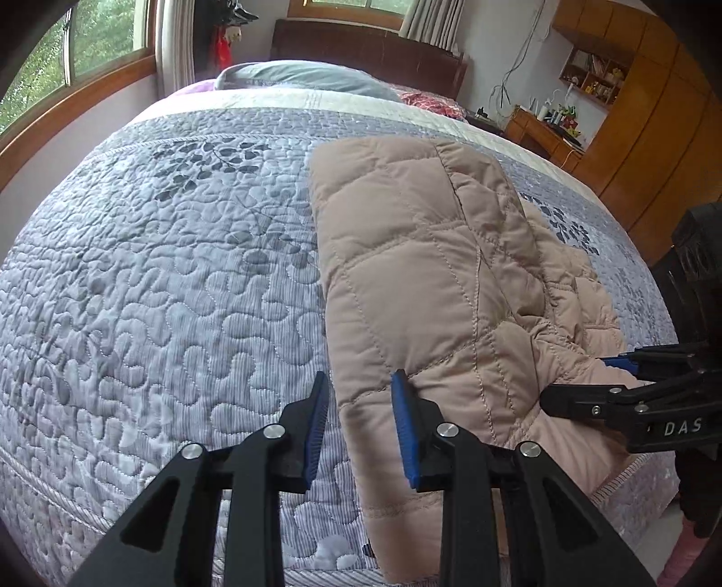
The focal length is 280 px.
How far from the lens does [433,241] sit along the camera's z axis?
0.14 m

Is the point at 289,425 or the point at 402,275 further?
the point at 402,275

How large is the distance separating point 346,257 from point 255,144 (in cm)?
31.0

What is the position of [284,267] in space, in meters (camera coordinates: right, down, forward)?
(-0.062, -0.033, 0.219)

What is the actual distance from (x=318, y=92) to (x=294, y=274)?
1.928 ft

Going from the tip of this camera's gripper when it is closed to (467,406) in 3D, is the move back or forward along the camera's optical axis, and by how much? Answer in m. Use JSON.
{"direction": "back", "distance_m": 0.023}

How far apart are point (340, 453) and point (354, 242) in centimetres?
12.6

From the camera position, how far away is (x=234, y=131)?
336 millimetres

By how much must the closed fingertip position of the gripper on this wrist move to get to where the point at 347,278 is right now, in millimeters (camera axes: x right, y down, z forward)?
(-6, -49, 5)

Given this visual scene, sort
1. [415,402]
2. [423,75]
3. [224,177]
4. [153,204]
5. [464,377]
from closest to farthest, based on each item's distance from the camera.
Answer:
1. [415,402]
2. [464,377]
3. [153,204]
4. [224,177]
5. [423,75]

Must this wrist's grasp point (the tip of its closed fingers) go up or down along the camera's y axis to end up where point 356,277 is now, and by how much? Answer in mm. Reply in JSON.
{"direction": "up", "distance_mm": 50}

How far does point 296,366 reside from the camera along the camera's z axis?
0.587ft

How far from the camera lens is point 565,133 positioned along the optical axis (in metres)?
1.67

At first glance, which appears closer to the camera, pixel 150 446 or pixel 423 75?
pixel 150 446

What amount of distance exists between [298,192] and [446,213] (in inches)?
7.37

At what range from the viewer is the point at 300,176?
0.964ft

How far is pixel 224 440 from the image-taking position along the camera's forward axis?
0.14m

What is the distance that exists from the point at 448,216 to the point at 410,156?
0.05 metres

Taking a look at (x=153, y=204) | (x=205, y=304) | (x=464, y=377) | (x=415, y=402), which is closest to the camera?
(x=415, y=402)

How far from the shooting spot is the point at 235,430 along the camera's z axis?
0.15m

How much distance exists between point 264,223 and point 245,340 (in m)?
0.12

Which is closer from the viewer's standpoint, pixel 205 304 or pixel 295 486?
pixel 295 486

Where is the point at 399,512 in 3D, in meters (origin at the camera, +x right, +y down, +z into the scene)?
(0.015, 0.081, 0.088)

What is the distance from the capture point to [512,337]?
12.1 centimetres

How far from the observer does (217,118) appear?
1.190ft

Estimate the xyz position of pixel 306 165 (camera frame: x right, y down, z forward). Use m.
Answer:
(-0.068, -0.177, 0.309)

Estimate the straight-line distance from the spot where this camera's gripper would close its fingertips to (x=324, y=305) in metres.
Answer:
0.09
